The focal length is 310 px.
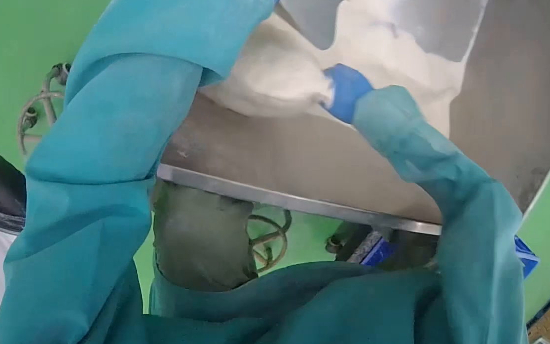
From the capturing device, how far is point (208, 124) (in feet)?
1.368

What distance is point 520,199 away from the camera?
491 mm

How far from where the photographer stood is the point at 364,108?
40.0cm

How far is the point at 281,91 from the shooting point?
385 millimetres

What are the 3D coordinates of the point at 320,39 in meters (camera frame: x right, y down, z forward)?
(0.056, -0.155, 0.334)

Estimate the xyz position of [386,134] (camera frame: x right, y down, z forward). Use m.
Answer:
(0.153, -0.048, 0.394)

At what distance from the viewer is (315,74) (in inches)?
16.80

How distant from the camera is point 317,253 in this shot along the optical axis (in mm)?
1077

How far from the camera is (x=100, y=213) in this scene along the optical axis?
0.201 metres

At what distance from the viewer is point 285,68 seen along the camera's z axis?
15.59 inches

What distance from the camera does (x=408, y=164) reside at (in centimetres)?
39.2
